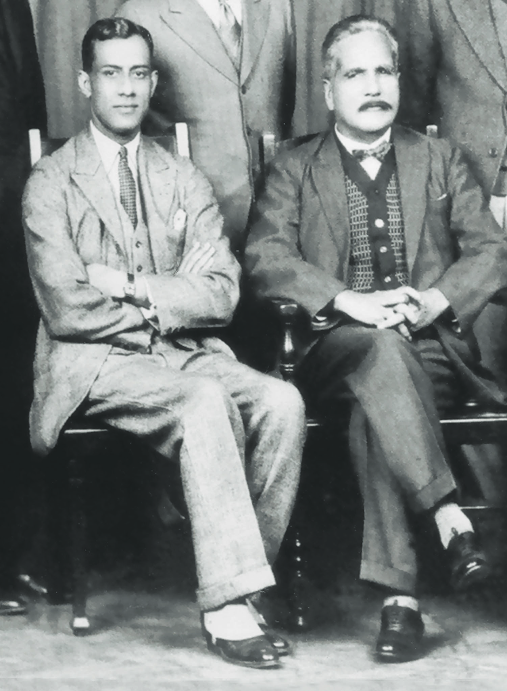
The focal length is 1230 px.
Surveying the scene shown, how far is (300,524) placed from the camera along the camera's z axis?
3.13 metres

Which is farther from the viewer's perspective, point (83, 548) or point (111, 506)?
point (111, 506)

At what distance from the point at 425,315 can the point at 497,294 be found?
24cm

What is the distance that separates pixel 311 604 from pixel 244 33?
1670 millimetres

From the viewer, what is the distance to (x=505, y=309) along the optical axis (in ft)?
12.6

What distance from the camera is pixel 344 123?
10.9ft

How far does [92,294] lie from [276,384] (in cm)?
50

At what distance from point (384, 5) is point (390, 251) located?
46.5 inches

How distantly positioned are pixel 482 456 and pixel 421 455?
3.58ft

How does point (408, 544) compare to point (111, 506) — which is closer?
point (408, 544)

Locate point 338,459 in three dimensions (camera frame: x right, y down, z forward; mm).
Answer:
(220, 294, 3168)

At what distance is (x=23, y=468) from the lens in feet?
11.4

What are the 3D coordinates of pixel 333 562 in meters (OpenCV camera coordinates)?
(0.23, 0.62, 3.51)

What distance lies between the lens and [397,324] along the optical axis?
3.11 meters

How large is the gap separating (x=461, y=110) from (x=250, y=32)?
0.68 metres

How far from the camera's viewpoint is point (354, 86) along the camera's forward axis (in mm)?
3217

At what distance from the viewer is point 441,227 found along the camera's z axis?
3344mm

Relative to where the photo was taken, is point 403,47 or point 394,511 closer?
point 394,511

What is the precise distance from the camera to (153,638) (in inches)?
119

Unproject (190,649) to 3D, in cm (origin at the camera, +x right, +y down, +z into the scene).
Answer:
(-15, 72, 292)

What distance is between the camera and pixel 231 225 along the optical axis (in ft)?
12.2
